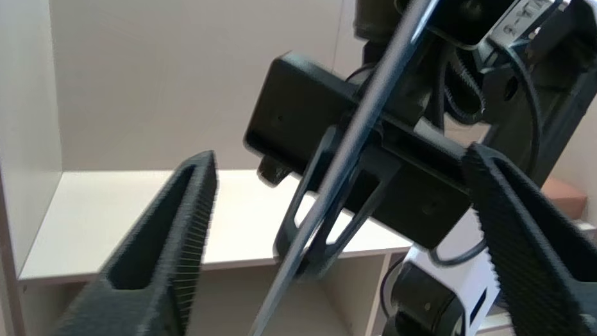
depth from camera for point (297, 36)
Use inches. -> 42.9
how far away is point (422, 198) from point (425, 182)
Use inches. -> 0.4
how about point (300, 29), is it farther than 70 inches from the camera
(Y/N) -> N.
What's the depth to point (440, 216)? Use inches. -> 8.1
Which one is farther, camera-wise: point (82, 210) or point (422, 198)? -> point (82, 210)
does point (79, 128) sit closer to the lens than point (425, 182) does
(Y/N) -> N.
